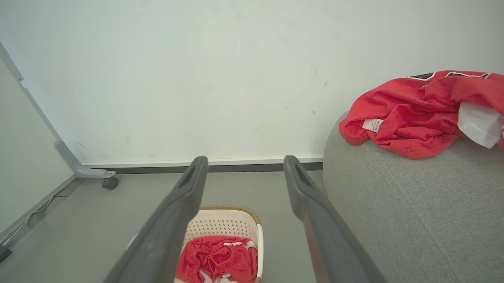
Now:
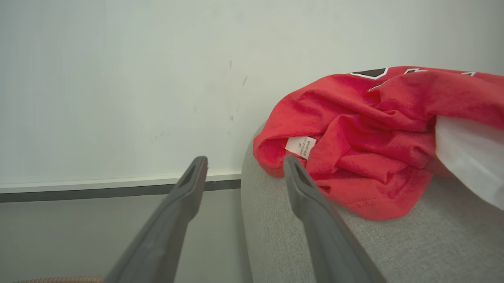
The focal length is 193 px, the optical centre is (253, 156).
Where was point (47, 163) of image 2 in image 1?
[188, 148]
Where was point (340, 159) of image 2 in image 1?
[397, 130]
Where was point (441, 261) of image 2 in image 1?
[451, 175]
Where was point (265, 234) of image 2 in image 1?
[349, 179]
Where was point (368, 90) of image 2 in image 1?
[420, 88]
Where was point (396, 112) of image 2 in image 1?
[433, 101]
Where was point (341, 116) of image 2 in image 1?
[399, 105]
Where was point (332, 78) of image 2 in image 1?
[395, 81]
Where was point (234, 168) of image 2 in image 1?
[313, 152]
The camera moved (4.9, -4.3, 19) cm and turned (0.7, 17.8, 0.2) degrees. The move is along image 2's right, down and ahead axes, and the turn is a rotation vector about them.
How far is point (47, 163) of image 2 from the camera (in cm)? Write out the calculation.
In image 1: (188, 148)
Lens distortion: too large to triangulate
Depth by eye ~ 47.2 cm
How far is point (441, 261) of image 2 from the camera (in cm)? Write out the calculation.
In image 1: (451, 175)
Lens distortion: too large to triangulate
Depth by eye ~ 12.1 cm
